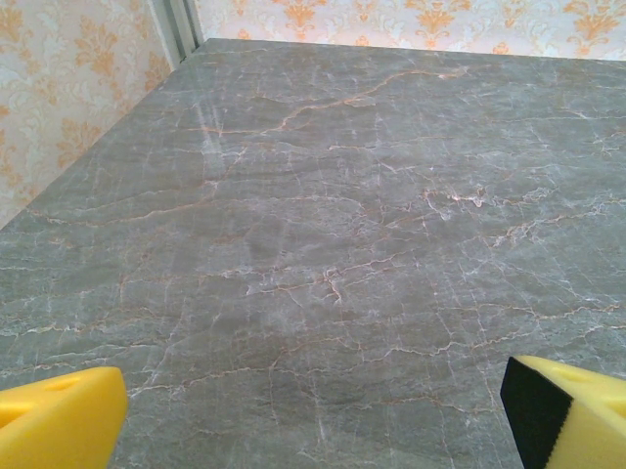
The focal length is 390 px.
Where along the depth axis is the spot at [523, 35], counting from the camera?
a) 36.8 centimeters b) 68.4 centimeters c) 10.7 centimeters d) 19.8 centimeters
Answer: a)
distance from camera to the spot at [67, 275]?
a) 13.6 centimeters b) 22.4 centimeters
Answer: b)
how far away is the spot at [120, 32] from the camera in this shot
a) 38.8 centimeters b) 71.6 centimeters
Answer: a)
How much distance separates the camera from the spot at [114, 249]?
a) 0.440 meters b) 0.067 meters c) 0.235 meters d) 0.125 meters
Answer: c)
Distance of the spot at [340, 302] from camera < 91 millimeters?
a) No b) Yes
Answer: a)
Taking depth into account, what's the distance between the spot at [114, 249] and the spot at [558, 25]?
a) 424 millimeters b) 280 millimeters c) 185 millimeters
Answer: a)
